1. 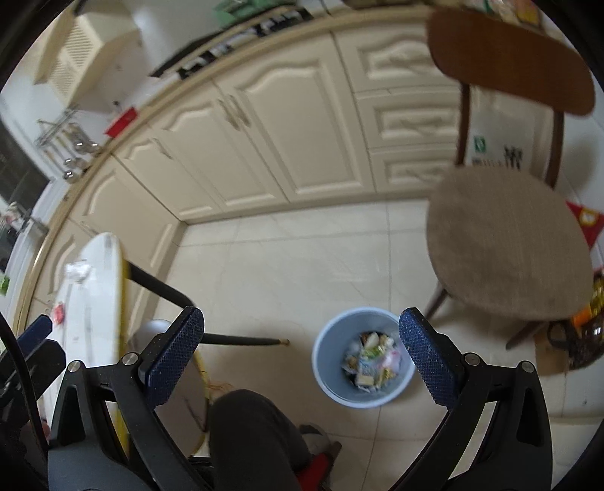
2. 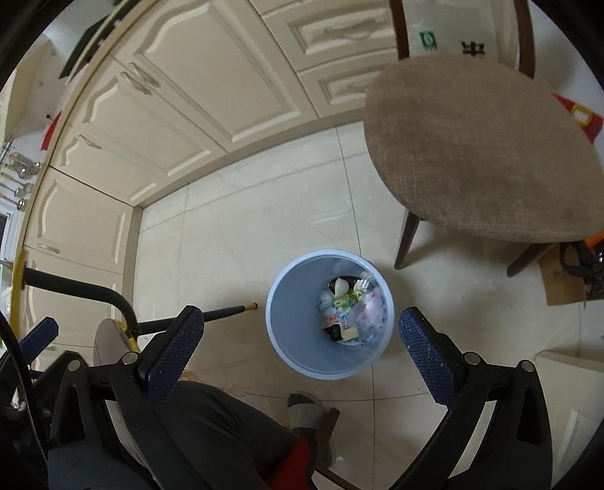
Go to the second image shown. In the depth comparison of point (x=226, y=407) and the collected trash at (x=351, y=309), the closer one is point (x=226, y=407).
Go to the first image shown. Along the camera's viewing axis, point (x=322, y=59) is 51.1 centimeters out.
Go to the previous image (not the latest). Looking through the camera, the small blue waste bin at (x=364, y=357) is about 67.1 centimeters away.
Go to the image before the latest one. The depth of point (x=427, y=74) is 46.7 centimeters.
